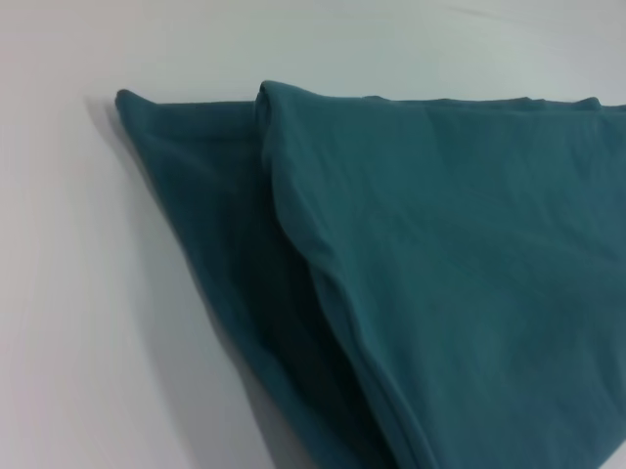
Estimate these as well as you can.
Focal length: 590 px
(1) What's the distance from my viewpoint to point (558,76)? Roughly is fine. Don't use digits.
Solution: Fifty-seven centimetres.
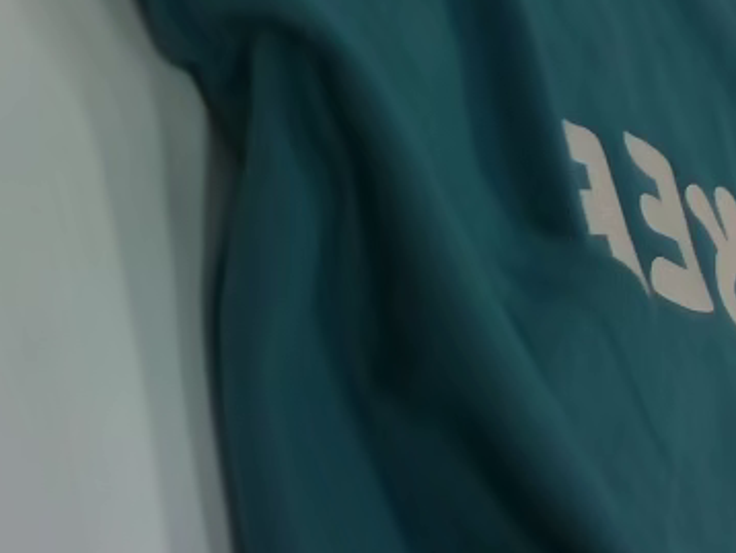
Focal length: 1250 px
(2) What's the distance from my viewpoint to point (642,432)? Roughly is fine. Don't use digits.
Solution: Twenty-nine centimetres.
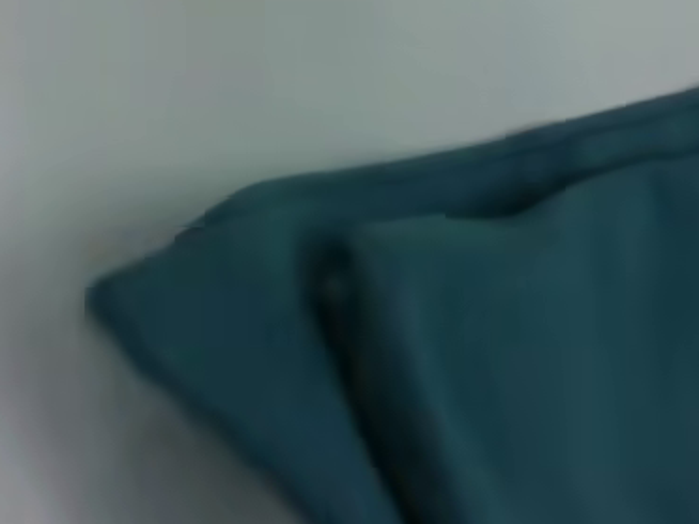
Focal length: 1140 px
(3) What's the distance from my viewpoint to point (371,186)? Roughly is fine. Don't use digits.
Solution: Twenty-eight centimetres.
